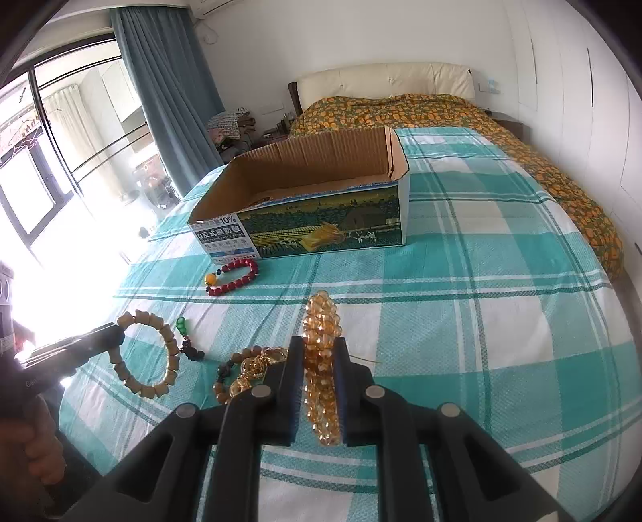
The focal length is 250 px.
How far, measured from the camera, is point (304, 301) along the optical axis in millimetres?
263

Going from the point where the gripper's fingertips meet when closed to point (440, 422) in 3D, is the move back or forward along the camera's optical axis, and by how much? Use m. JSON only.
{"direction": "back", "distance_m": 0.074}

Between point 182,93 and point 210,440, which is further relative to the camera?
point 182,93

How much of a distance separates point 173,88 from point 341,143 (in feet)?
6.099

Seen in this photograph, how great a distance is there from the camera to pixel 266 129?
88.96 inches

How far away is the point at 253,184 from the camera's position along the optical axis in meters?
0.450

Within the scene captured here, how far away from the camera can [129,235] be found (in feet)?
7.612

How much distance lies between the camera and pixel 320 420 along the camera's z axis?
108mm

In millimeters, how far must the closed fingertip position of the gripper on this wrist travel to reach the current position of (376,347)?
94

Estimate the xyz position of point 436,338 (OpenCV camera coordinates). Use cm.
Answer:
(10.5, 5.3, 19.3)

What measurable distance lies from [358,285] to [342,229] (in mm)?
66

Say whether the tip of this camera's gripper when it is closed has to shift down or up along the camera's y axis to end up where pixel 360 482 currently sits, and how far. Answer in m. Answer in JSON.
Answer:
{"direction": "down", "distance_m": 0.110}

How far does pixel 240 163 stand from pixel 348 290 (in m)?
0.329

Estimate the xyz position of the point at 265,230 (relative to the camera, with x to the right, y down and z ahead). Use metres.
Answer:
(-0.061, -0.057, 0.287)

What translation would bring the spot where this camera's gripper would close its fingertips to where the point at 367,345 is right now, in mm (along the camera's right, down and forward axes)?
(44, 23, 80)

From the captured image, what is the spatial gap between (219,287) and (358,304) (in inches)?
7.39

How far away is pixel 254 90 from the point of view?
193.0cm

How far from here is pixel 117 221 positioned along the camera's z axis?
2158 millimetres

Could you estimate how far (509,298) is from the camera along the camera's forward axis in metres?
0.191

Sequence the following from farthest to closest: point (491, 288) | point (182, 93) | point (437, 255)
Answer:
point (182, 93), point (437, 255), point (491, 288)

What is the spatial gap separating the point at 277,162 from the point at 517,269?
411mm

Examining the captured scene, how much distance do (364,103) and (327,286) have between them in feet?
6.766

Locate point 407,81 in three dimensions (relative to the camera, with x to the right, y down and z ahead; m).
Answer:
(0.797, -1.711, 1.526)

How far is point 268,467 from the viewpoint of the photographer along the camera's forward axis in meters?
0.151

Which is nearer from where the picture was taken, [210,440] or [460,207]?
[210,440]

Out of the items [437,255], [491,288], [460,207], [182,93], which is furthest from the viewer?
[182,93]

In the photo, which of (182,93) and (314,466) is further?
(182,93)
